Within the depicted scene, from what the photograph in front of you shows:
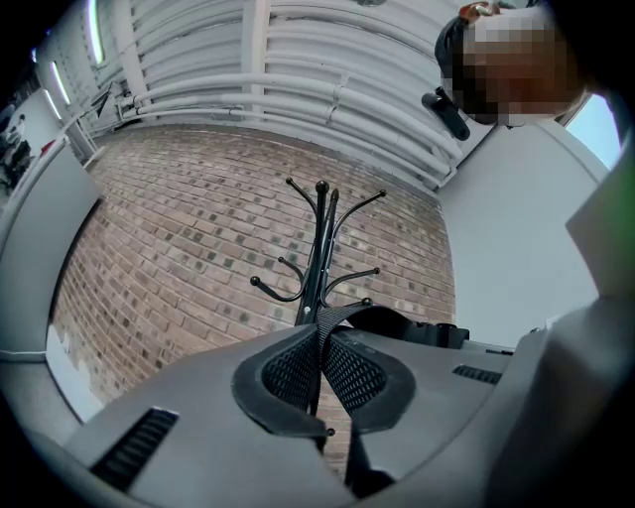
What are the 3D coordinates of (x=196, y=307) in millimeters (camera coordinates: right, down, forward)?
(-469, 211, 472)

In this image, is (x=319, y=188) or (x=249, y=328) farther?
(x=249, y=328)

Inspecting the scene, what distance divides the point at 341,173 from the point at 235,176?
0.679 meters

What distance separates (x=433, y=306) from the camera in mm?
693

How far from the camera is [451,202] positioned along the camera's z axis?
100.5 cm

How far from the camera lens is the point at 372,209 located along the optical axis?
0.865m

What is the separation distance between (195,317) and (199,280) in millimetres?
147

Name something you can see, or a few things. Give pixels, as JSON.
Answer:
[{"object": "coat rack", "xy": [319, 253]}, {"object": "strap", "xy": [333, 322]}]

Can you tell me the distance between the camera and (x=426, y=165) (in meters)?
0.922

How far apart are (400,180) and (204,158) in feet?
4.928

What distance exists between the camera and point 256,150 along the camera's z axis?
881 millimetres

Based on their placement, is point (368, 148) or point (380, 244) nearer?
point (380, 244)

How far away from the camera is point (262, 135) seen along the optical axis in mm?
979

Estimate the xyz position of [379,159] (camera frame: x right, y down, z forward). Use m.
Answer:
(0.528, -0.801, 1.103)

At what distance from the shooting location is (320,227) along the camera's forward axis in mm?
255

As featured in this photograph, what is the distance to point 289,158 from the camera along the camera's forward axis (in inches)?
35.62

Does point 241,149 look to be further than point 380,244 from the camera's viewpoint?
Yes

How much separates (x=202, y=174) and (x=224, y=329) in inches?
34.45
